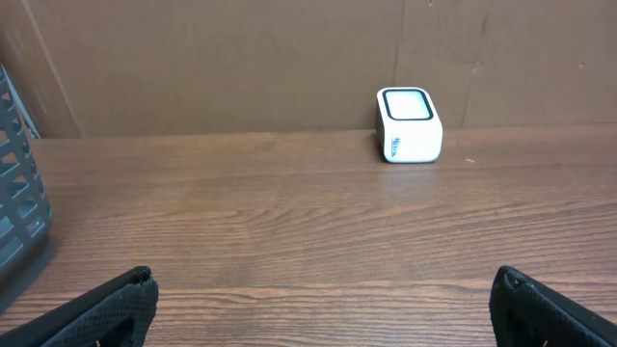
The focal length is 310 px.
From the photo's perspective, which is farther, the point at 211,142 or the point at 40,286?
the point at 211,142

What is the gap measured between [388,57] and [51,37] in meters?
0.626

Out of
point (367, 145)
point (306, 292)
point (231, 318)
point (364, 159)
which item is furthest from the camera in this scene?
point (367, 145)

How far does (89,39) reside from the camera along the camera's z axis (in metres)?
0.578

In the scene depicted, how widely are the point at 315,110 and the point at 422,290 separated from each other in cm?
41.6

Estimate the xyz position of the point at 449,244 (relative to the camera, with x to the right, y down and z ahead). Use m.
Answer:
(0.154, 0.077, 0.344)

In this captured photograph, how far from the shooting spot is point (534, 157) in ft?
1.672

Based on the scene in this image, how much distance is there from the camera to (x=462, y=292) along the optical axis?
0.947 ft

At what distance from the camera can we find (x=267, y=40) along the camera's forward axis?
1.830 ft

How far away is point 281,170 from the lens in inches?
19.33

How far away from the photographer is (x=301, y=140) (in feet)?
1.922

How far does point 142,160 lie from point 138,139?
0.102m

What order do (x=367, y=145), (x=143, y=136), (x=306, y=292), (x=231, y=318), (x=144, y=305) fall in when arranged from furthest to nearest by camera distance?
(x=143, y=136)
(x=367, y=145)
(x=306, y=292)
(x=231, y=318)
(x=144, y=305)

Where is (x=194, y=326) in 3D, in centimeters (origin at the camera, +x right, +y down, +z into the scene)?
(-9.9, 13.0, 26.5)

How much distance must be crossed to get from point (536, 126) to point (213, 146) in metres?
0.631

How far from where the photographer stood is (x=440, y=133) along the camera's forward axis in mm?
480

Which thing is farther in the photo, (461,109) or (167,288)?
(461,109)

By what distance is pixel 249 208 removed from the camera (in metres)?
0.408

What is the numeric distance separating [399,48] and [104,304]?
584 millimetres

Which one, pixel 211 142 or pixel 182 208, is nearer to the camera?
pixel 182 208

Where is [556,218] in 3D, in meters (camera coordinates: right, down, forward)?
(0.300, 0.053, 0.377)

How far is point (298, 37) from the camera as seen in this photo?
1.812 ft

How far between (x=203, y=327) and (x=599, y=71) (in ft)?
2.526
